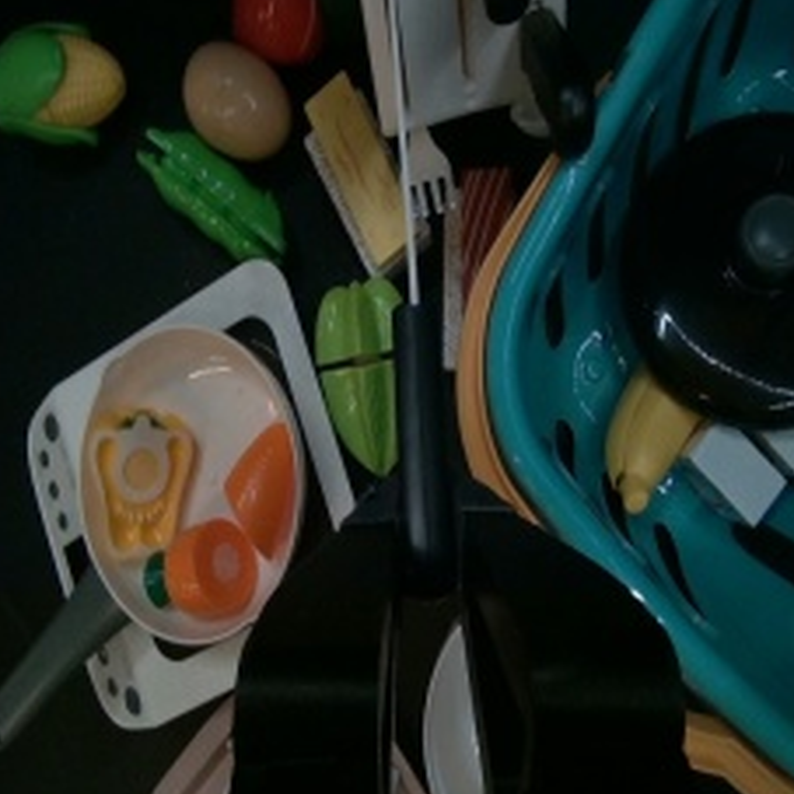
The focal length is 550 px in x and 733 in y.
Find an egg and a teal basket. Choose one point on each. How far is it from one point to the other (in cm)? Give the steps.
Egg: pixel (236, 103), depth: about 27.3 cm
Teal basket: pixel (561, 344), depth: about 27.2 cm
Gap in the image plane: about 18.6 cm
Depth gap = 27.3 - 27.2 = 0.1 cm
Straight-line distance = sqrt(gap in the image plane^2 + depth gap^2) = sqrt(18.6^2 + 0.1^2) = 18.6 cm
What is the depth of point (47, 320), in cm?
32.5
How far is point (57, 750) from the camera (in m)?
0.325
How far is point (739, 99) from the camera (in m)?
0.261
